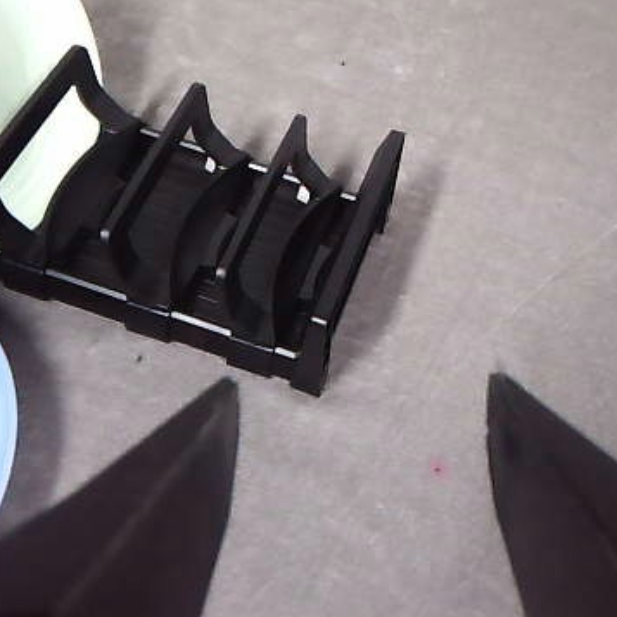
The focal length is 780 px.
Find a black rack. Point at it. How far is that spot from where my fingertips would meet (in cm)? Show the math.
Where the fingertips would meet: at (367, 402), depth ≈ 12.3 cm
Black rack: at (206, 248), depth ≈ 42.0 cm
Forward = object depth - fingertip depth = 42.0 - 12.3 = 29.7 cm
Right of the fingertips ≈ -8.4 cm
Down from the fingertips ≈ -1.2 cm
Total distance = sqrt(forward^2 + right^2 + down^2) = sqrt(29.7^2 + (-8.4)^2 + (-1.2)^2) = 30.9 cm
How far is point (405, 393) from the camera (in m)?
0.40
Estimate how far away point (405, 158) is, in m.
0.48
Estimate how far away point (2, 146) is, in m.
0.37
